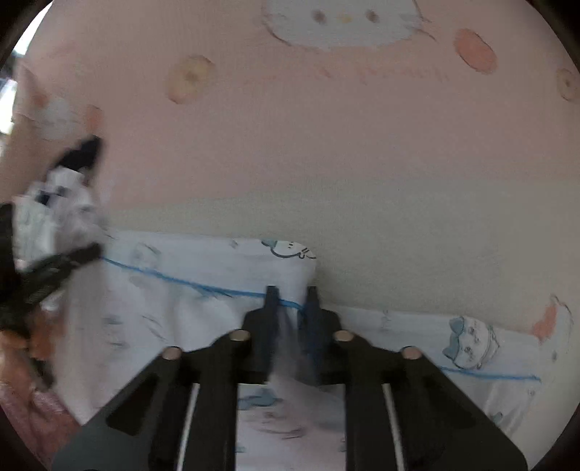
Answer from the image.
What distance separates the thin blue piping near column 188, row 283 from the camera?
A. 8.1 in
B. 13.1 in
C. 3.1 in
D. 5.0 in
D. 5.0 in
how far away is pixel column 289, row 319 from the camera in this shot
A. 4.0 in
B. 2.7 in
A. 4.0 in
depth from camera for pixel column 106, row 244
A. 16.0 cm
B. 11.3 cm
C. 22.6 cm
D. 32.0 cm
A. 16.0 cm
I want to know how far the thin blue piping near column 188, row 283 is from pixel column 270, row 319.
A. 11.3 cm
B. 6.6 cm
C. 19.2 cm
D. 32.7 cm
B. 6.6 cm
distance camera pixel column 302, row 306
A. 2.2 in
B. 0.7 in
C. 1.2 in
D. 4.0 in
D. 4.0 in
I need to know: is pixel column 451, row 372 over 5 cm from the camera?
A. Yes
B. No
A. Yes
